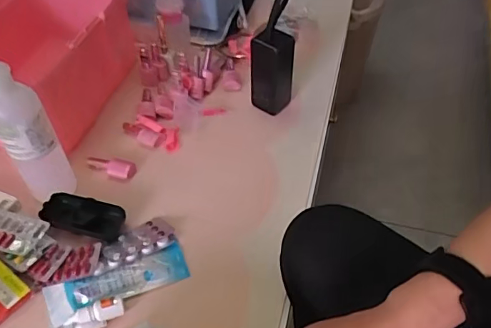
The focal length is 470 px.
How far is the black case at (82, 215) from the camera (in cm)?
65.3
